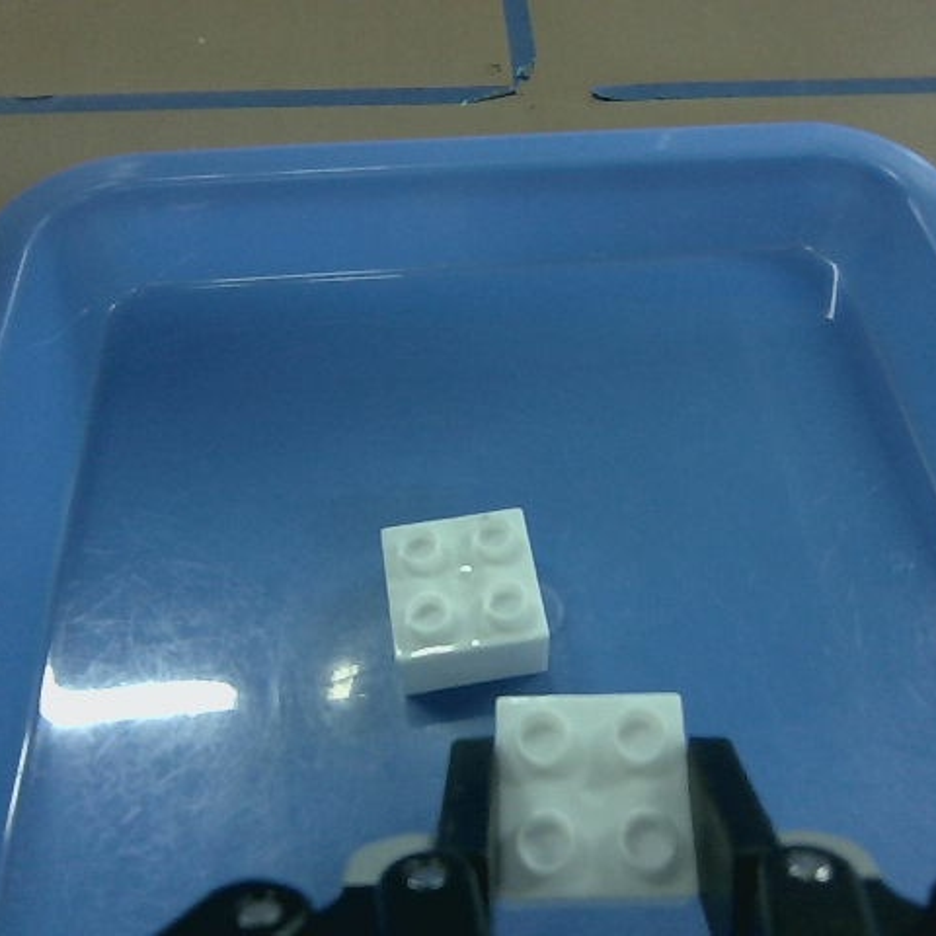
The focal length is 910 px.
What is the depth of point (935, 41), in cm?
35.7
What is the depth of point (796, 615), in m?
0.212
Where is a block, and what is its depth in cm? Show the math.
Location: (463, 576)
Endpoints: (451, 519), (478, 680)
Span in the image = √((478 - 451)² + (680 - 519)²) = 163 px
True span ≈ 3.5 cm
Distance from the camera = focal length · true span / span in the image = 910 · 3.5 / 163 = 19.5 cm
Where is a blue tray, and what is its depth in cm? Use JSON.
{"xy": [757, 381], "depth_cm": 25.2}
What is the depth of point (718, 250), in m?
0.281
